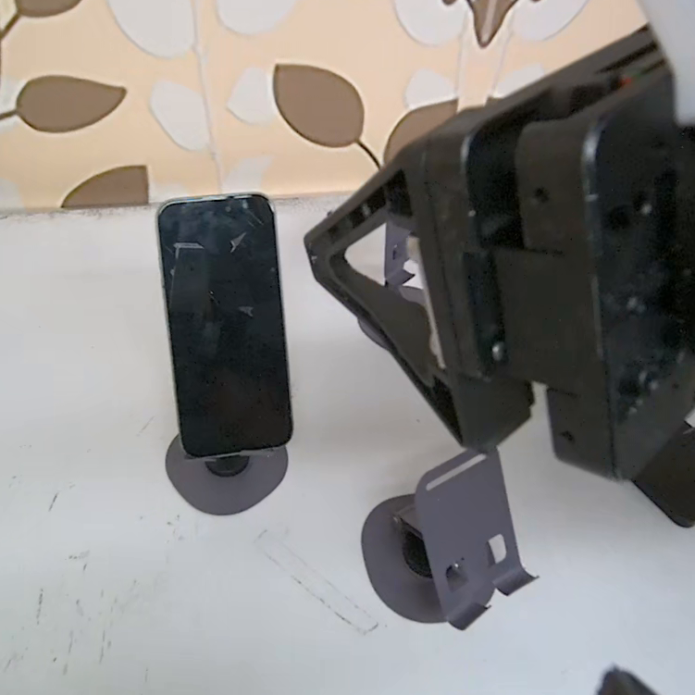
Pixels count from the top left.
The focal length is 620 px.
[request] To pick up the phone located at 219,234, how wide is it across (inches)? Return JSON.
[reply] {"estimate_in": 2.7}
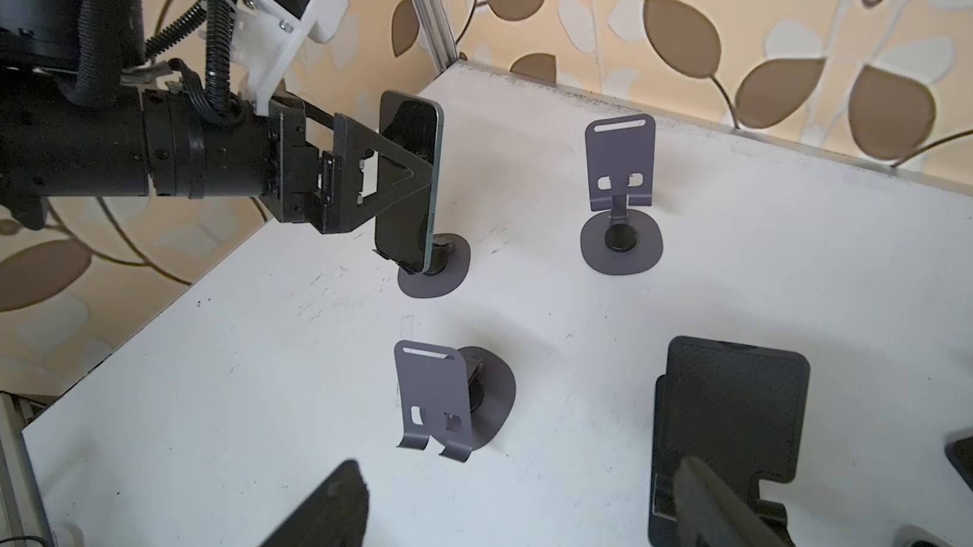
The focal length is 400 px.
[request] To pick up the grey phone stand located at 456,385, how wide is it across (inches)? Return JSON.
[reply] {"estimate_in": 3.7}
